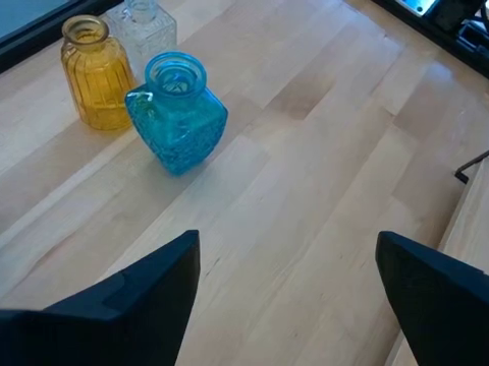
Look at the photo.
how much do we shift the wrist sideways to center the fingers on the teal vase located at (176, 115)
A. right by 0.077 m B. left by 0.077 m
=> B
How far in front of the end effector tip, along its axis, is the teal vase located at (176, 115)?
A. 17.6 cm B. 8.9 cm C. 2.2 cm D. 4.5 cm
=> A
